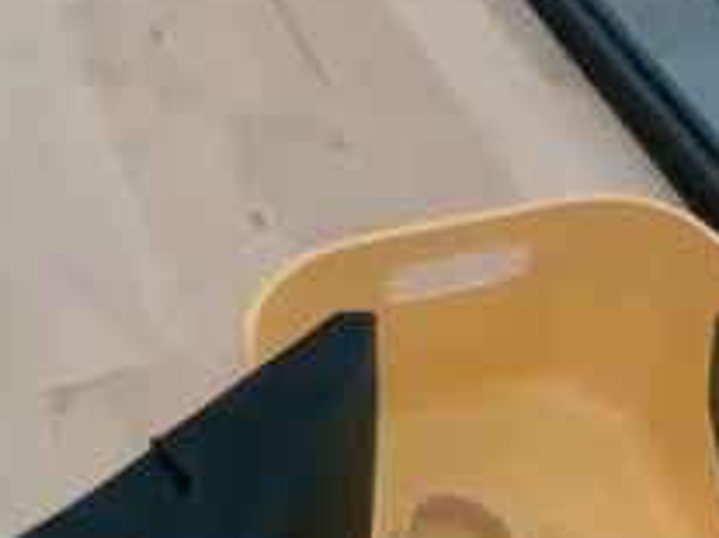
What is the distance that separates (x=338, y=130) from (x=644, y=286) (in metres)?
0.16

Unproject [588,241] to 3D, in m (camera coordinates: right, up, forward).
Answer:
(0.069, 0.009, 0.334)

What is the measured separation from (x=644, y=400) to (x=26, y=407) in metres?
0.19

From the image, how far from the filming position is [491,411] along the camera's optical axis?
0.36 meters

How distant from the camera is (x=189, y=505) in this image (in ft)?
0.23

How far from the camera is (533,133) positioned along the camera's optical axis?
46.1cm

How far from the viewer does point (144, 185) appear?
0.42 meters

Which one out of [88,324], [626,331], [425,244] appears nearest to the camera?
[425,244]

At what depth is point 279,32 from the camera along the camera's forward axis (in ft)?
1.59

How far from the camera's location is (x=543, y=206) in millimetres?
323

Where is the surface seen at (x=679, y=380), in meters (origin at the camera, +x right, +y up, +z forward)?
(0.098, -0.034, 0.342)

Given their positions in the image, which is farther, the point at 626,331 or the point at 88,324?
the point at 88,324

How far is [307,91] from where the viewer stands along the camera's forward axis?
462mm

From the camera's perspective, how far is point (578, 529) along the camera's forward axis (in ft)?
1.12

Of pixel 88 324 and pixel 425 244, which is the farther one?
pixel 88 324

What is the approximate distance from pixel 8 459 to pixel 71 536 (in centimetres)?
29.1

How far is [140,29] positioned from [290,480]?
42.6 cm

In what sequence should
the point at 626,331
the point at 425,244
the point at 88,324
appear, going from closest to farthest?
the point at 425,244
the point at 626,331
the point at 88,324

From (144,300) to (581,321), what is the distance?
0.475ft

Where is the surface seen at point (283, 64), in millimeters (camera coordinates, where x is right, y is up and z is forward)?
(-32, 87, 472)

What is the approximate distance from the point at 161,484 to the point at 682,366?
28.9 cm

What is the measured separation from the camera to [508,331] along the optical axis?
1.157 ft
